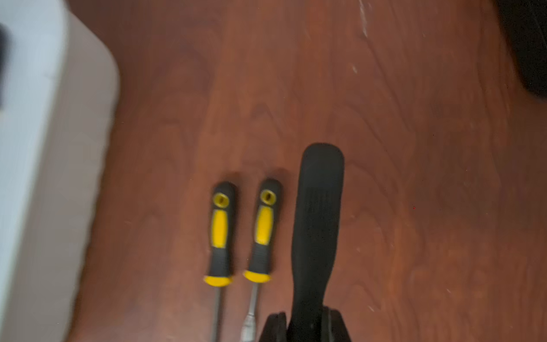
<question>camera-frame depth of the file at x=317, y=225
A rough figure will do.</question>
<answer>87 millimeters.</answer>
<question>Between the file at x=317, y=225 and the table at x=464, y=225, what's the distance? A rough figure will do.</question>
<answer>150 millimeters.</answer>
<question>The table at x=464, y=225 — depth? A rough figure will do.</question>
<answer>181 millimeters.</answer>
